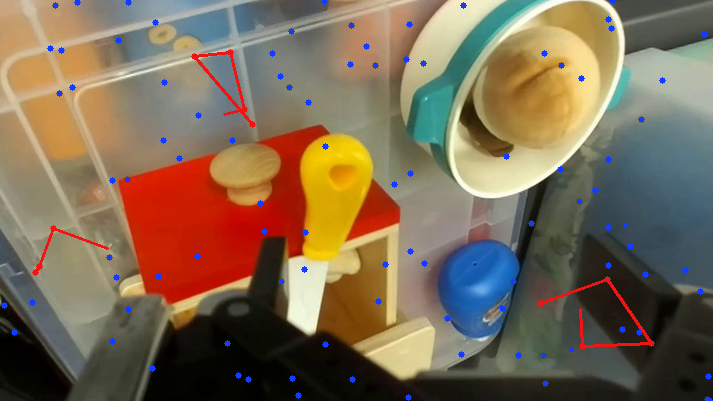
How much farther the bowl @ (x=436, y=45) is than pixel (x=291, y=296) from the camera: 2.4 inches.
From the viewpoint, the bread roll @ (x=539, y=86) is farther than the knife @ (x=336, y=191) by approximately 1.3 inches.
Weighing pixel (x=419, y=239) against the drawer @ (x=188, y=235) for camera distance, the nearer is the drawer @ (x=188, y=235).
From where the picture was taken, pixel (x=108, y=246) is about 11.8 inches away.
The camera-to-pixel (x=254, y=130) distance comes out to 11.8 inches.
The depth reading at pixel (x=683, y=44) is 21.3 inches.
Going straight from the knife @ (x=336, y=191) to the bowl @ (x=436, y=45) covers 5.4 inches.
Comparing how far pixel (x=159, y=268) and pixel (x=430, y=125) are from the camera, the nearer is pixel (x=159, y=268).
